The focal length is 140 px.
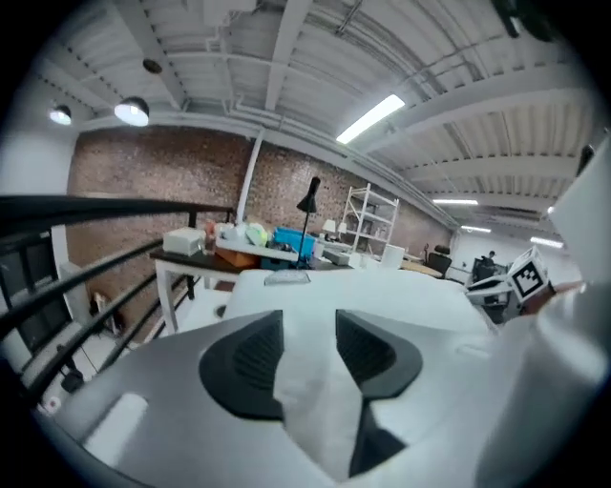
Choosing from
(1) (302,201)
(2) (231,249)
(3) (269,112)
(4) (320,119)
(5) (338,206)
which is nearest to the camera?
(2) (231,249)

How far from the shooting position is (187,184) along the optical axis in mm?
2148

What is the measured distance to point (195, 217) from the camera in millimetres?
1022

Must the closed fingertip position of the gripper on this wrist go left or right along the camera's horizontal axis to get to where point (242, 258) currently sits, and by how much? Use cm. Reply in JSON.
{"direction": "left", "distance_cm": 31.4}

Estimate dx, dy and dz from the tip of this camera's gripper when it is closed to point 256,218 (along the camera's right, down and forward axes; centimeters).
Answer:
(-40.8, -21.9, 93.6)

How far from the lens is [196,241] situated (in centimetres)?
62.7

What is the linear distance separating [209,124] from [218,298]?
3.360 meters

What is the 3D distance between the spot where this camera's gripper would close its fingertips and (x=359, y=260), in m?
1.214

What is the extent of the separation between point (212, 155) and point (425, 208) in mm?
6048

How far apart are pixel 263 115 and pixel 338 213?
246.0cm

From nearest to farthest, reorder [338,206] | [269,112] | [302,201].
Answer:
[302,201] < [269,112] < [338,206]

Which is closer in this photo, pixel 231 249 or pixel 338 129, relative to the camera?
pixel 231 249

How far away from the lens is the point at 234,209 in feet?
8.273

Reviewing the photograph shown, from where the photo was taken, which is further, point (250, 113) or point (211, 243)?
point (250, 113)

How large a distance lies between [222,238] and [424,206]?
18.206 ft

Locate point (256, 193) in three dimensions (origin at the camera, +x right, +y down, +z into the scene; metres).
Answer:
(-1.012, -0.893, 2.594)

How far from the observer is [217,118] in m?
1.897

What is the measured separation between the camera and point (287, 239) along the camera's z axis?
3.323 ft

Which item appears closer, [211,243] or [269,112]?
[211,243]

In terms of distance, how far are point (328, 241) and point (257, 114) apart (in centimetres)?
257.6

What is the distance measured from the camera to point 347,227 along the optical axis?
10.808 ft

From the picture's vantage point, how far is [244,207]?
257.1cm

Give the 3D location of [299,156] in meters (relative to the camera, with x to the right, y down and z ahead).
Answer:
(-0.207, -1.722, 2.711)

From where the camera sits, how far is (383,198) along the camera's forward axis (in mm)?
2750

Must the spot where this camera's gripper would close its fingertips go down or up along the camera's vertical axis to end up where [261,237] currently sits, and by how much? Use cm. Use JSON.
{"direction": "up", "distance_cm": 6.7}

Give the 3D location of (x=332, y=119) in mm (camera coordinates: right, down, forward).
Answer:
(430, -2241, 2189)

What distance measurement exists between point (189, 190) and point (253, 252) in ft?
9.009
